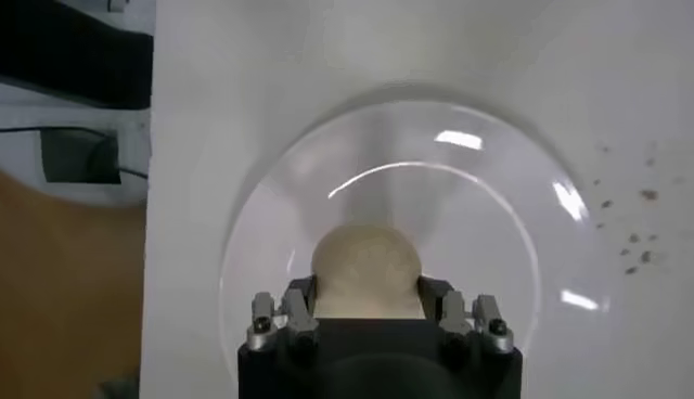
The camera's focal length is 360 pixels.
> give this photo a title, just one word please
gripping
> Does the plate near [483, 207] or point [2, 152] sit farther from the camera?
point [2, 152]
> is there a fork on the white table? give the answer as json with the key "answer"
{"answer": "no"}
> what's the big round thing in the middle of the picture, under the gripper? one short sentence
it's a shiny white plate.
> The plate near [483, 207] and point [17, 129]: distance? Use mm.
1002 mm
